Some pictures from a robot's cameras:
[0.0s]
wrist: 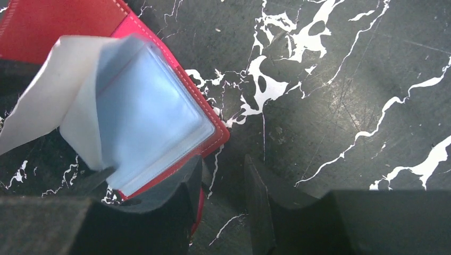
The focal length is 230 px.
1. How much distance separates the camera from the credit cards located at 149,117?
Approximately 15.4 cm
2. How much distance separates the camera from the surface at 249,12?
Approximately 13.6 cm
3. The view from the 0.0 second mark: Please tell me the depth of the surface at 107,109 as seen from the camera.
Approximately 15.6 cm
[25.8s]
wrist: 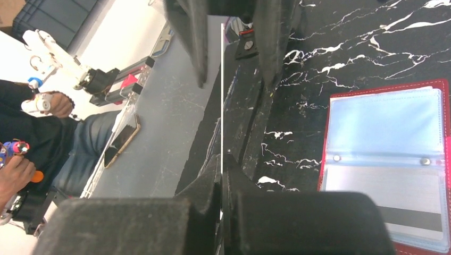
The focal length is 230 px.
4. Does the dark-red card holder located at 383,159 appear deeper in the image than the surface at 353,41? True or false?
False
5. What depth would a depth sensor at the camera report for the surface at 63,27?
Approximately 186.6 cm
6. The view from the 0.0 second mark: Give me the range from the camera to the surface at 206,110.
Approximately 15.2 cm
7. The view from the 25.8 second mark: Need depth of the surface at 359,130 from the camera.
Approximately 23.7 cm
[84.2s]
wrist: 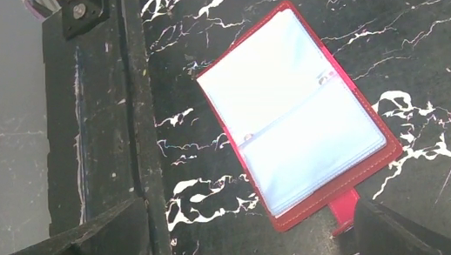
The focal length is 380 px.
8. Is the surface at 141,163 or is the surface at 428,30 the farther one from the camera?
The surface at 141,163
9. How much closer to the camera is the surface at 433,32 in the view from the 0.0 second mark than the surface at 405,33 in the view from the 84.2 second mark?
14.4 cm
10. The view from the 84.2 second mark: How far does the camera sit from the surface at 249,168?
Approximately 28.8 cm
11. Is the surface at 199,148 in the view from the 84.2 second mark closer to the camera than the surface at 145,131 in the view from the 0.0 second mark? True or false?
False
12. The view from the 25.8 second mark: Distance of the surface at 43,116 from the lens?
Approximately 102.1 cm
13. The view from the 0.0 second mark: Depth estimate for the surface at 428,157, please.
Approximately 12.7 cm
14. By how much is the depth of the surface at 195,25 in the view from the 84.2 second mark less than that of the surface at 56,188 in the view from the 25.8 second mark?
54.2 cm
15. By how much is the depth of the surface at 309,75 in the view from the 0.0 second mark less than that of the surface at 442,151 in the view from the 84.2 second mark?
9.2 cm
